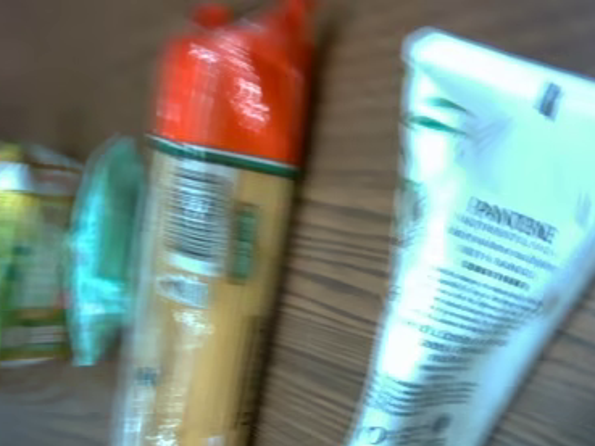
Give me the longest visible dimension of the barcode at 199,208.
It's 4.4 cm long.
Distance between the teal packet at 112,192 and the barcode at 199,208 please
6.6 cm or so.
